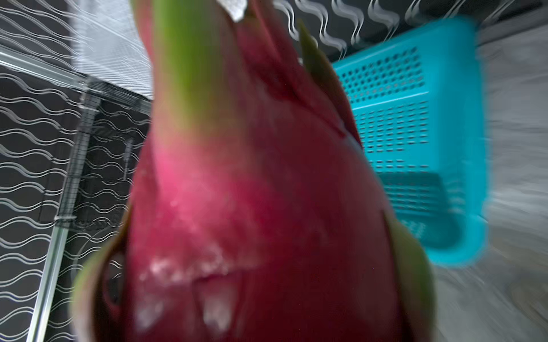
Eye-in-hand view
In tool terms, how much left/right and up/down until the tool tip points at the teal perforated basket at (411, 82) (inches)? Return JSON. Positive means right and down.

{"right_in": 9.2, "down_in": -2.6}

How far must you still advance to be level with the teal perforated basket at (411, 82) (inches)? Return JSON.

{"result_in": 10.9}

